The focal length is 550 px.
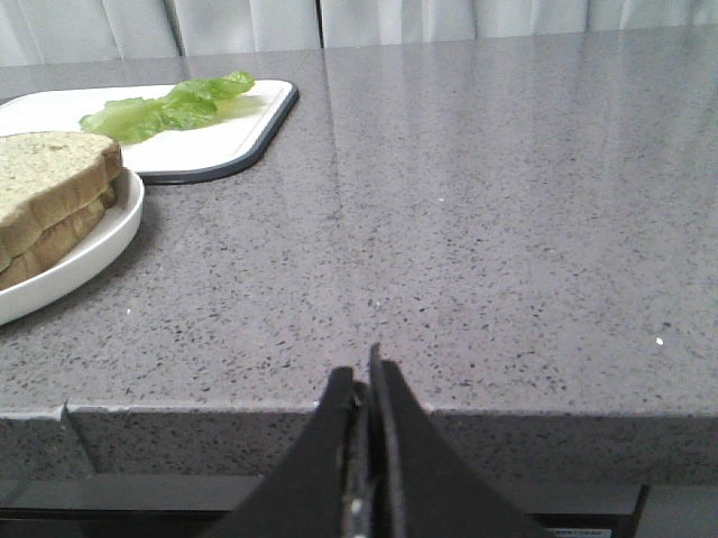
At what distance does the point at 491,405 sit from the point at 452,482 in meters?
0.126

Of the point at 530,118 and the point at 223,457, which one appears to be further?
the point at 530,118

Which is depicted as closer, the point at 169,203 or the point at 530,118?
the point at 169,203

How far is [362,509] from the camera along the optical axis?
96mm

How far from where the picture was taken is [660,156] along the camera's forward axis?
1.182ft

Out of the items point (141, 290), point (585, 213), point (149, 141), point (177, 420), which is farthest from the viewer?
point (149, 141)

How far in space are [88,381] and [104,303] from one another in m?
0.054

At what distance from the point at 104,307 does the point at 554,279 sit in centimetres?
20.8

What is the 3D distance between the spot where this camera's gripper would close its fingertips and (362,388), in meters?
0.015

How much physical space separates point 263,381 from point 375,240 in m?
0.111

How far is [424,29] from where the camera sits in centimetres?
72.3

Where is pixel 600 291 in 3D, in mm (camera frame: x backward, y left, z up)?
(-242, -107, -16)

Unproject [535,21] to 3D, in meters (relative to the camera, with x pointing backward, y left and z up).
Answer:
(-0.708, -0.229, 0.298)

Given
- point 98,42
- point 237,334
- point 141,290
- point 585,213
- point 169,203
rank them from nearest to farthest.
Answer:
point 237,334, point 141,290, point 585,213, point 169,203, point 98,42

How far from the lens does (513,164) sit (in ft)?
1.204

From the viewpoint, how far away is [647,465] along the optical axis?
0.194m

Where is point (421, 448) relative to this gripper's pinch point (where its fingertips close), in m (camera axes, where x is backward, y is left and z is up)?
(0.036, -0.007, 0.004)

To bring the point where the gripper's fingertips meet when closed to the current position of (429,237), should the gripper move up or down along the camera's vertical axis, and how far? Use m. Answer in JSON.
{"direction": "up", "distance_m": 0.042}

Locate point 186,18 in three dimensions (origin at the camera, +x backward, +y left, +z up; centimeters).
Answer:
(-73.6, 22.3, 31.4)

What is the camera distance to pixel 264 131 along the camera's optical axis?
438mm

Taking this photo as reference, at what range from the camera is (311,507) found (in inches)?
2.64

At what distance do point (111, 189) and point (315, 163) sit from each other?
0.135 m

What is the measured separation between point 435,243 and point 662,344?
0.372 ft

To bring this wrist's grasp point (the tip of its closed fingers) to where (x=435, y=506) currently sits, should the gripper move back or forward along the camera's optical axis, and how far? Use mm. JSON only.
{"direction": "back", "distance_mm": 50}

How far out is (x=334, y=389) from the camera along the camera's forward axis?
10.0 centimetres

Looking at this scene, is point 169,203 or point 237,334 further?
point 169,203

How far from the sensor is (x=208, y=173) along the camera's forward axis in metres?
0.377
